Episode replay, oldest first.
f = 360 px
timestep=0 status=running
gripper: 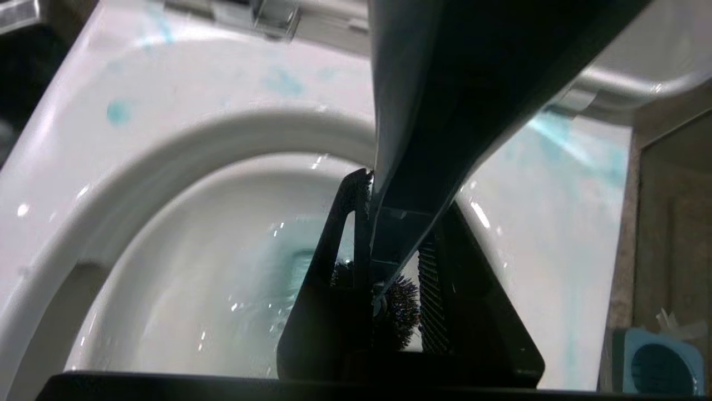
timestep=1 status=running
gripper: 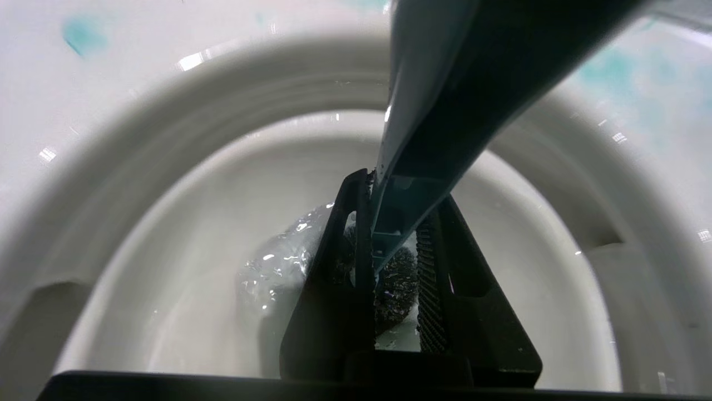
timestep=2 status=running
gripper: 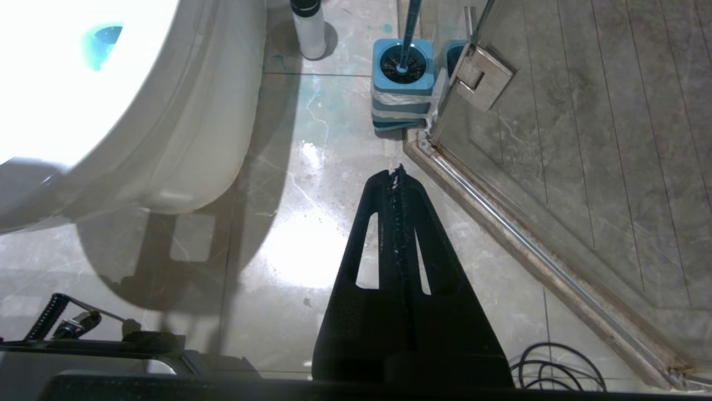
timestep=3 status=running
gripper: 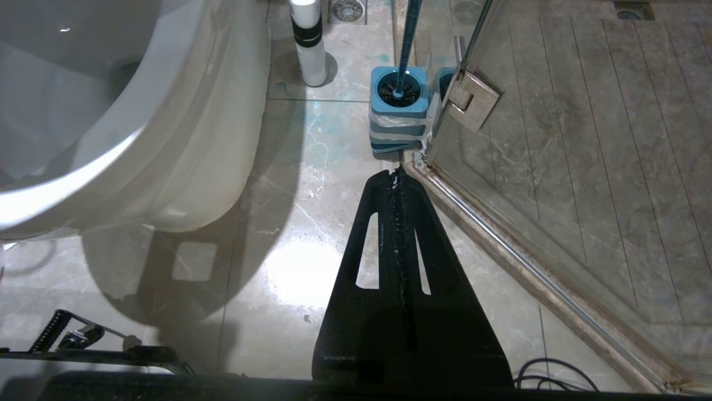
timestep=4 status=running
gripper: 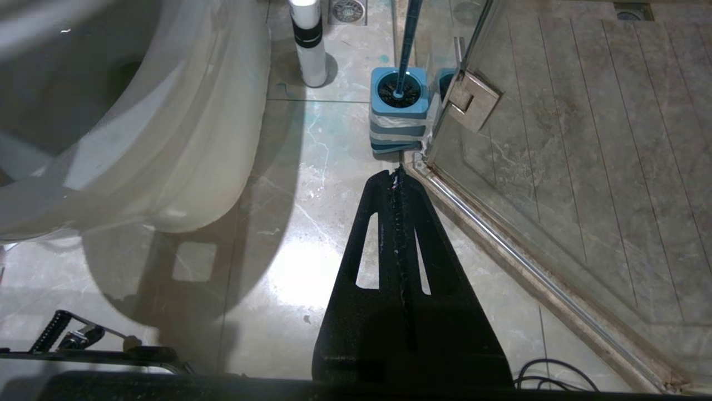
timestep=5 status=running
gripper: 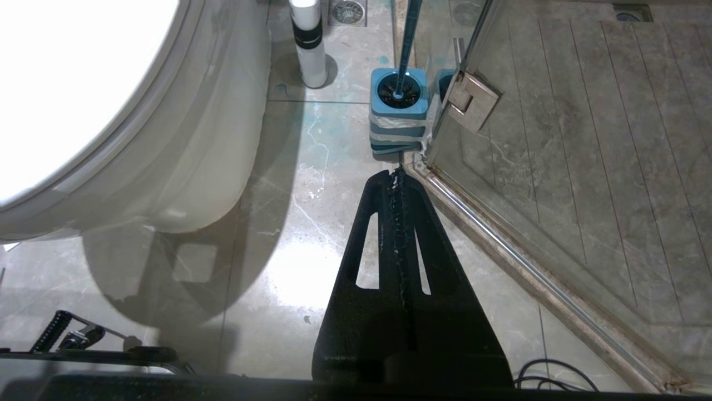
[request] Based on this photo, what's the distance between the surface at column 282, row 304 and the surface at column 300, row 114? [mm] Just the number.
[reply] 416
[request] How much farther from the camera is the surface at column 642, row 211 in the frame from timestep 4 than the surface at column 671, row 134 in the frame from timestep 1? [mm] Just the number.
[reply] 272
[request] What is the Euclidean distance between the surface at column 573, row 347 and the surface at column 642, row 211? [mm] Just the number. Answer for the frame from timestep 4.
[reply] 335
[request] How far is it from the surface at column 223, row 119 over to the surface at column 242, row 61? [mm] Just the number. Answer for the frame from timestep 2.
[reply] 142
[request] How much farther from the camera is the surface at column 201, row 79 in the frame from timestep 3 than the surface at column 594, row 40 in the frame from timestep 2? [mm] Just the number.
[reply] 95
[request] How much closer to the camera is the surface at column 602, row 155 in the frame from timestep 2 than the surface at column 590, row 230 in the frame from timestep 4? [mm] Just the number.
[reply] 95
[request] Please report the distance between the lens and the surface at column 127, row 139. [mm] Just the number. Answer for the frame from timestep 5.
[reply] 350
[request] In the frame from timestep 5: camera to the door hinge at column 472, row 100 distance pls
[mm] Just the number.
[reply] 494
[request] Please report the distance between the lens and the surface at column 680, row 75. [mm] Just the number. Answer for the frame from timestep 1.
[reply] 160
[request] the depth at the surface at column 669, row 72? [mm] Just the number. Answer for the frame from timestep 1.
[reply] 160
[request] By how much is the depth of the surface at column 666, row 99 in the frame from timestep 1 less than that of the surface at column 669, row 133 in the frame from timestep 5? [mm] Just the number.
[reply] 187
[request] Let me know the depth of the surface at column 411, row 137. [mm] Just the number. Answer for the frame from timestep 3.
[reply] 694
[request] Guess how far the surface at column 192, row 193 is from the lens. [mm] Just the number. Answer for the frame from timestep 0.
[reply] 278
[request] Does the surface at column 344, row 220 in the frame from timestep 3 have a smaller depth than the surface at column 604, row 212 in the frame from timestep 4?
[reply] no
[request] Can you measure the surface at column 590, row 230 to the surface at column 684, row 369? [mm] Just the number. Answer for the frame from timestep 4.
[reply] 291
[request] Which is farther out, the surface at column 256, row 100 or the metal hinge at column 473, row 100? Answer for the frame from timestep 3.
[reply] surface at column 256, row 100
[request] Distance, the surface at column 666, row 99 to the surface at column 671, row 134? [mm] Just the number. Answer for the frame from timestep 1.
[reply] 16
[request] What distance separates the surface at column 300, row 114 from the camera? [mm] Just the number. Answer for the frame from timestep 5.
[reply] 813
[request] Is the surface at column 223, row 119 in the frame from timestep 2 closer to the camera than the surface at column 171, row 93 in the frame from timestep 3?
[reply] no
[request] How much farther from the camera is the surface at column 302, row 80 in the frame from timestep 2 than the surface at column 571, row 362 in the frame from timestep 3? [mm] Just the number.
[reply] 140
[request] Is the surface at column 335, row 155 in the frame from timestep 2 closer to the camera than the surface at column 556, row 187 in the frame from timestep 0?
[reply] no
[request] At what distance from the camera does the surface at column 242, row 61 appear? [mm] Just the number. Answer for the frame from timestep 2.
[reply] 685
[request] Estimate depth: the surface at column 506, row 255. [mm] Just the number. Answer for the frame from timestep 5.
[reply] 693
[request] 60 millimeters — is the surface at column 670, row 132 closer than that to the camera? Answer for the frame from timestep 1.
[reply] no
